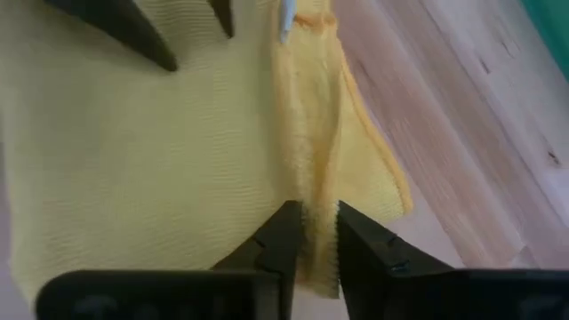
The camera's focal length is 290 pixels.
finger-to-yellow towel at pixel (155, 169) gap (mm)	66
